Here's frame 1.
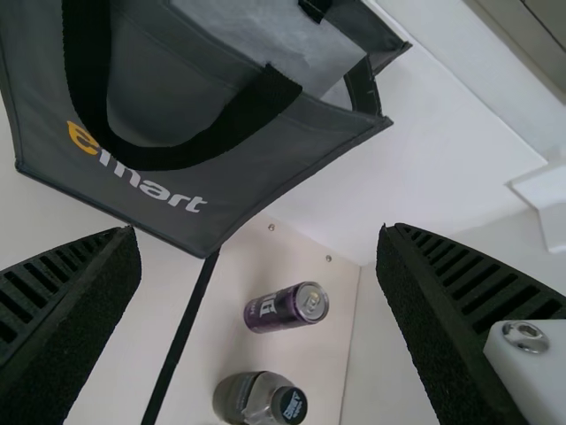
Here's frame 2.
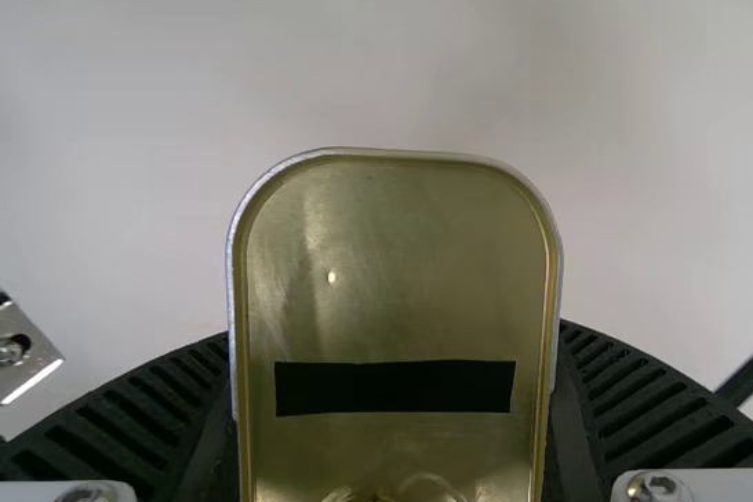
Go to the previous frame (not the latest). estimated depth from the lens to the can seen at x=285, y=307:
0.47 m
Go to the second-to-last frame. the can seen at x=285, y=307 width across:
0.05 m
